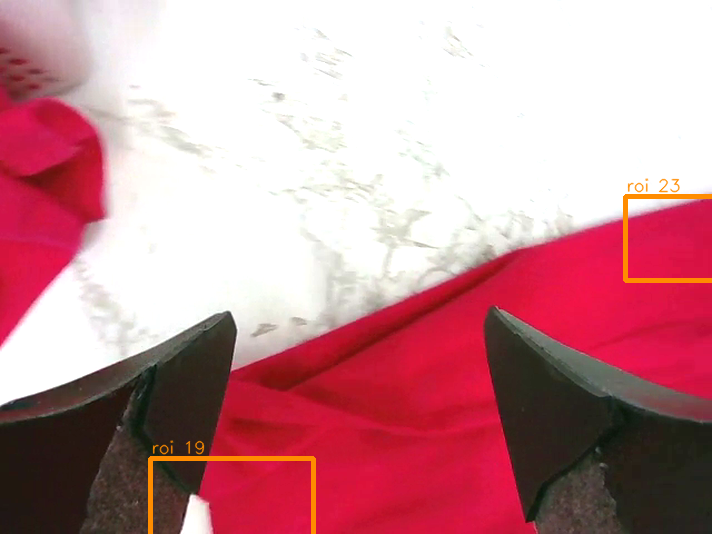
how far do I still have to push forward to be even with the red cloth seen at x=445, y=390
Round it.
2 cm
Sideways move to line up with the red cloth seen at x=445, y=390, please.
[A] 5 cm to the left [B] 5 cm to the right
B
